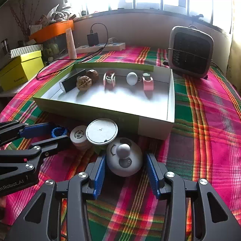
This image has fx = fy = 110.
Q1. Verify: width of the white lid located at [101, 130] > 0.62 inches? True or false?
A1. true

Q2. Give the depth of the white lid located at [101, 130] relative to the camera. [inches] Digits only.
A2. 4.6

